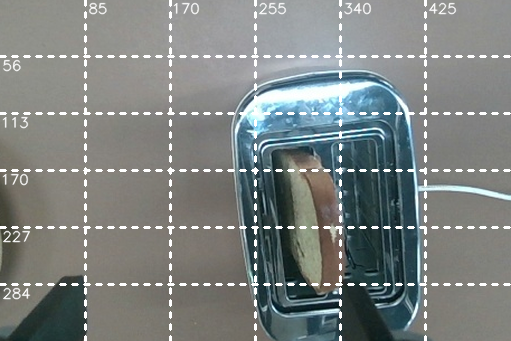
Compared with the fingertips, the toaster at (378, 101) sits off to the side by 12.1 centimetres right.
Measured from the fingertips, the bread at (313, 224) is 17.4 centimetres away.
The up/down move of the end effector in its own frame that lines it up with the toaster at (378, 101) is 6.2 centimetres up.
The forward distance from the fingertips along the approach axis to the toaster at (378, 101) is 19.9 centimetres.
